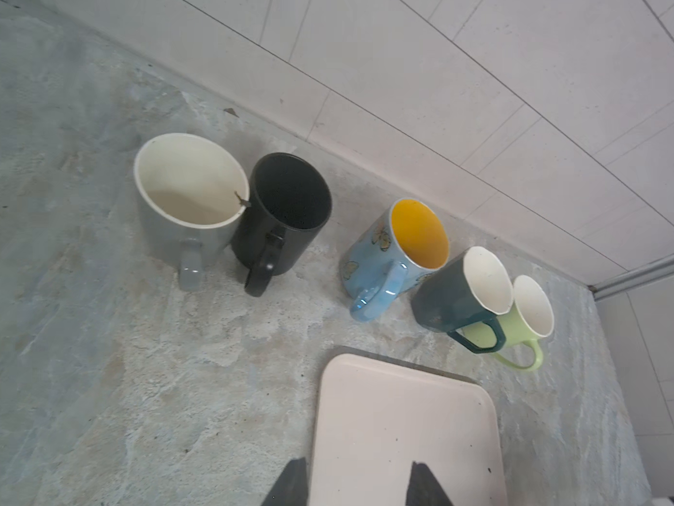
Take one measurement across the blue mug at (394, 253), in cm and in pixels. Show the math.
True span: about 13.5 cm
Edges: (346, 290), (439, 219)
Span in the image = sqrt((439 - 346)^2 + (290 - 219)^2) = 117 px
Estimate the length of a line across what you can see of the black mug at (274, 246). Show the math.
True span: about 13.3 cm
Edges: (260, 295), (301, 159)
Span in the image = sqrt((301 - 260)^2 + (295 - 159)^2) = 142 px
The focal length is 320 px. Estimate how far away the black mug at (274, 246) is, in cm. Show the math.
Depth = focal length * true span / span in the image = 320 * 13.3 / 142 = 30.0 cm
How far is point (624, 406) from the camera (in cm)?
67.4
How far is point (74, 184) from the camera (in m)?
0.302
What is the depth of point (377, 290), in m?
0.336
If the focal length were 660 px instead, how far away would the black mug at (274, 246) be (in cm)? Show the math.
Depth = focal length * true span / span in the image = 660 * 13.3 / 142 = 61.8 cm
